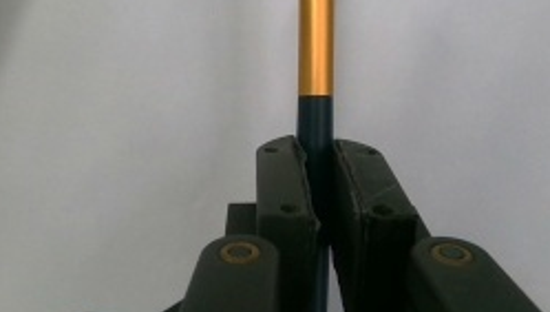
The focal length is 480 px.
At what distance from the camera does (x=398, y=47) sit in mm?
127

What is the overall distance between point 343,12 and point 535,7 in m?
0.051

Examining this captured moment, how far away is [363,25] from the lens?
0.127 m

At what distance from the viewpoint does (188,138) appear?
0.413 ft

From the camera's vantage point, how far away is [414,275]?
0.072 m

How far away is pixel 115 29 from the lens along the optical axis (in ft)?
0.410

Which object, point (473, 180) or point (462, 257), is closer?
point (462, 257)

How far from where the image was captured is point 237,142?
0.126 m

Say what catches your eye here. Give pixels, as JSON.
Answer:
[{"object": "gold ferrule", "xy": [316, 9]}]

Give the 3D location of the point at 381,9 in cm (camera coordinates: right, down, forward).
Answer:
(2.8, -3.8, 12.7)

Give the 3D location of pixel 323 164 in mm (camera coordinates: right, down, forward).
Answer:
(10, 2, 104)

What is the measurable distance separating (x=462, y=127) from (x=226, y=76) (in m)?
0.064

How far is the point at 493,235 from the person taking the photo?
12.8cm

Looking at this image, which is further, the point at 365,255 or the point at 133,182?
the point at 133,182

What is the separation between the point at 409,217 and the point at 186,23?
0.080 meters

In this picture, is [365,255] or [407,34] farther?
[407,34]

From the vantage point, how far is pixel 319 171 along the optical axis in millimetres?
104
